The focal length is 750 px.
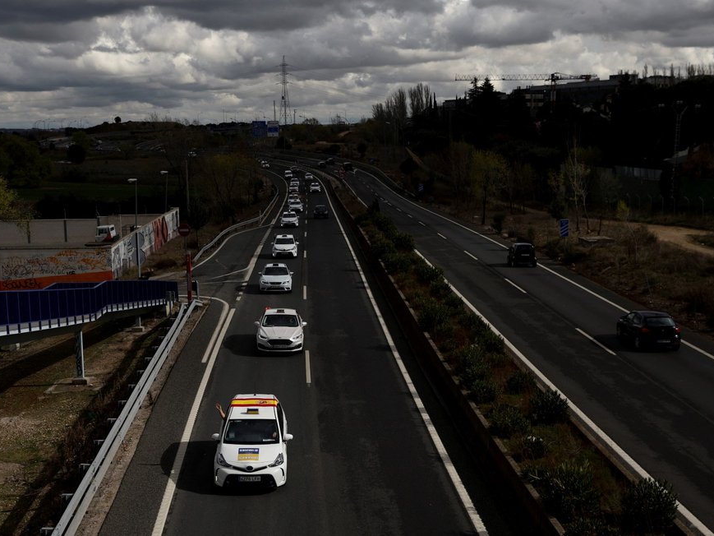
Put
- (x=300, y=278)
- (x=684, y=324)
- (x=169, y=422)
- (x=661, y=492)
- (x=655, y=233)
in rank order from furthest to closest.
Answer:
(x=655, y=233)
(x=300, y=278)
(x=684, y=324)
(x=169, y=422)
(x=661, y=492)

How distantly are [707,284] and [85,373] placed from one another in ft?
97.5

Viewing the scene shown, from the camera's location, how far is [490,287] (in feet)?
135

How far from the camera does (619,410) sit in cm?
2164

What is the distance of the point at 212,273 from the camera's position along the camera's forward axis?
47546 mm

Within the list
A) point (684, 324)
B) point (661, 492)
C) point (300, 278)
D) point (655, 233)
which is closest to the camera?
point (661, 492)

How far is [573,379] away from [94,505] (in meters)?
15.6

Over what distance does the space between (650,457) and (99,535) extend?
12.6 metres

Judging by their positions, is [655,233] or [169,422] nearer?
[169,422]

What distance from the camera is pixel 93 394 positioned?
26954 millimetres

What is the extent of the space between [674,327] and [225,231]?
43.8 metres

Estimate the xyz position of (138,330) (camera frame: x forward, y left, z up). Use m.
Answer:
(36.14, 10.58, -3.00)

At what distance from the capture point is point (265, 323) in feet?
94.2

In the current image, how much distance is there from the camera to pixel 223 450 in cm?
1625

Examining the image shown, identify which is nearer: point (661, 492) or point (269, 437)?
point (661, 492)

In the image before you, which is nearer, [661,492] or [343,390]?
[661,492]

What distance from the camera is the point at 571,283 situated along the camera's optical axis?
4283 centimetres

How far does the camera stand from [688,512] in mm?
15026

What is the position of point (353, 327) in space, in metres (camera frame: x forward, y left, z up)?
(32.35, 0.14, -2.56)

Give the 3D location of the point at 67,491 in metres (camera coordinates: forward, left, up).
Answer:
(17.53, 6.80, -5.25)

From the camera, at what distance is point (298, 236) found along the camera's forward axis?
65897mm

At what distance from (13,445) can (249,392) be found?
7.17m

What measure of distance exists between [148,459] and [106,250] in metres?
47.5
